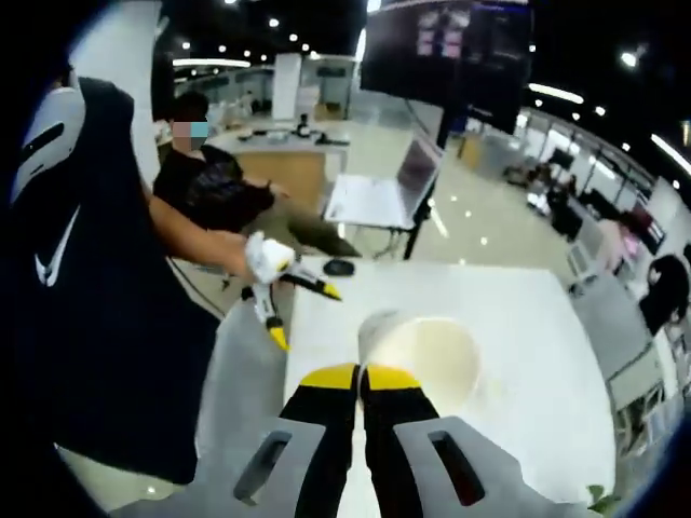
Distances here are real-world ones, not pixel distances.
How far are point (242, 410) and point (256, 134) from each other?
2449 millimetres

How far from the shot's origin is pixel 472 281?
75.1 cm

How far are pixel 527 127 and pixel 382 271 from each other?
529.4 centimetres

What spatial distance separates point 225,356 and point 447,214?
3.143m

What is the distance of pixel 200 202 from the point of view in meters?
0.796

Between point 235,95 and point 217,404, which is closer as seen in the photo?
point 217,404

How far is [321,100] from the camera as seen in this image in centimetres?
484.5

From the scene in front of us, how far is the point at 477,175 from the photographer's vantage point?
14.620 ft

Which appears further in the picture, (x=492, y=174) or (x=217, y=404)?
(x=492, y=174)

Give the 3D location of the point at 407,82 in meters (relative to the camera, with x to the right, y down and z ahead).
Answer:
(0.140, -0.495, 0.473)

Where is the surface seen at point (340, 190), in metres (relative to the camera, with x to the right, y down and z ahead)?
(-0.057, -0.262, 0.800)

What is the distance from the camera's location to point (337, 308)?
2.008 ft

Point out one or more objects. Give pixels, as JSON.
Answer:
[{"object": "paper cup", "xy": [423, 355]}]

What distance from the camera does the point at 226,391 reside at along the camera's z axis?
318 millimetres

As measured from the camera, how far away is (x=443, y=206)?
3.120 meters

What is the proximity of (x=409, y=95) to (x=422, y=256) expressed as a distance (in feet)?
6.224

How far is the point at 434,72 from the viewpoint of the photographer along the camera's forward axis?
1.272ft

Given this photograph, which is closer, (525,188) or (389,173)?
(389,173)
